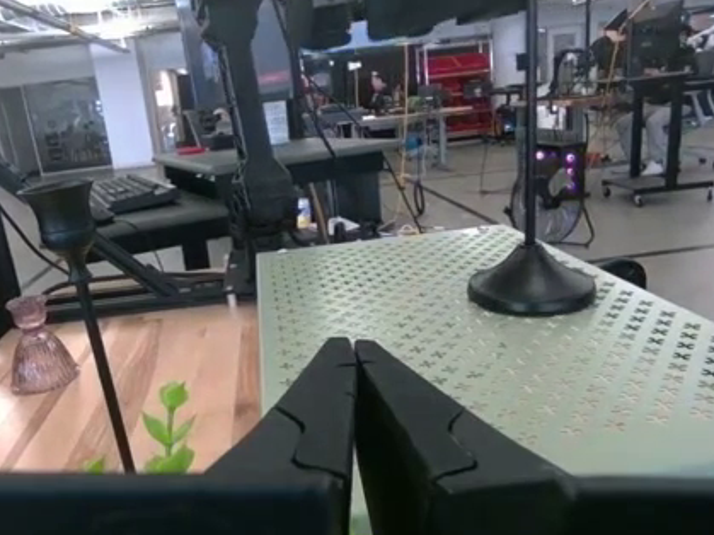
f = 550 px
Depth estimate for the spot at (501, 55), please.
about 515.6 centimetres
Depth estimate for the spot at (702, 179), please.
about 500.7 centimetres
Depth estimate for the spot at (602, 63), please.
about 474.1 centimetres
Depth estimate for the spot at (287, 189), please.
about 73.4 centimetres
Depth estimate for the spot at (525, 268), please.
about 31.6 centimetres
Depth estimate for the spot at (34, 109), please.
about 412.3 centimetres
